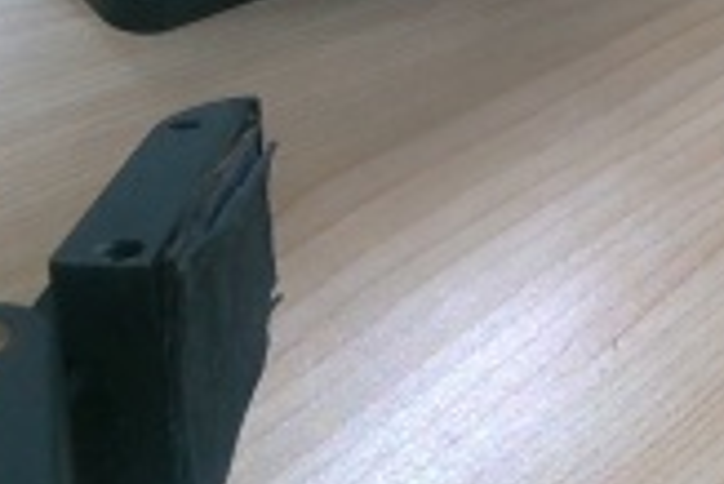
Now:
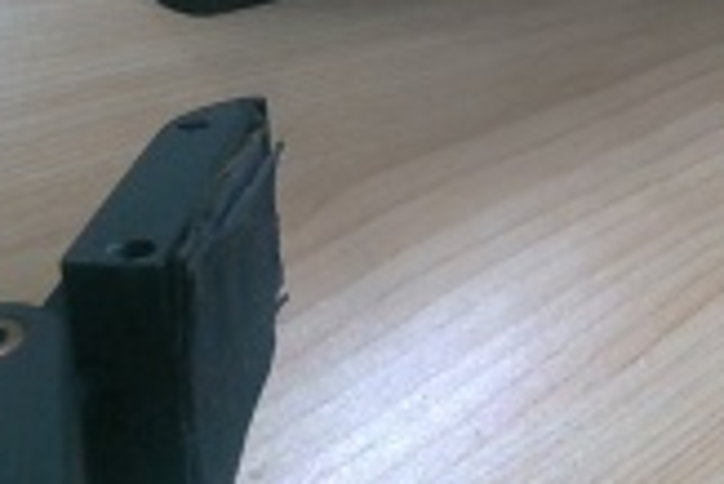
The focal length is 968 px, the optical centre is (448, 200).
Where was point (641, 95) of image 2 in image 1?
[619, 61]
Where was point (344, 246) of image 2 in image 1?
[305, 254]
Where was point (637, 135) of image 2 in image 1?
[615, 103]
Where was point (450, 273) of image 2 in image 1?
[417, 270]
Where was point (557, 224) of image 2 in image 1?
[530, 207]
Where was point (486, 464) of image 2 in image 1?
[457, 464]
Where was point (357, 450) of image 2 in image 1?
[322, 463]
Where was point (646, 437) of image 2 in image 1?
[627, 420]
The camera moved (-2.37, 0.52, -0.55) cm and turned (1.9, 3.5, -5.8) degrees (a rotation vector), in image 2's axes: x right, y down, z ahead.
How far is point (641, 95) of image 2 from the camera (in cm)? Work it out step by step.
Match in image 1: (619, 61)
Lens distortion: small
Corrected for the turn = (619, 61) rotated by (-1.9, -3.5, 5.8) degrees = (569, 109)
Shift in x = 569 - 641 = -72 px
Pixels from centre = 569 - 448 = 121 px
Depth = (focal length * move right - pixels from centre * move ahead) / shift = (968 * (-2.37) - 121 * (-0.55)) / (-72) = (-2294.16 - (-66.55)) / (-72) = -2227.61 / (-72) = 30.9 cm
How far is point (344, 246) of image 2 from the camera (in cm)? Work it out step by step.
Match in image 1: (305, 254)
Lens distortion: small
Corrected for the turn = (305, 254) rotated by (-1.9, -3.5, 5.8) degrees = (237, 269)
Shift in x = 237 - 344 = -107 px
Pixels from centre = 237 - 448 = -211 px
Depth = (focal length * move right - pixels from centre * move ahead) / shift = (968 * (-2.37) - (-211) * (-0.55)) / (-107) = (-2294.16 - 116.05) / (-107) = -2410.21 / (-107) = 22.5 cm
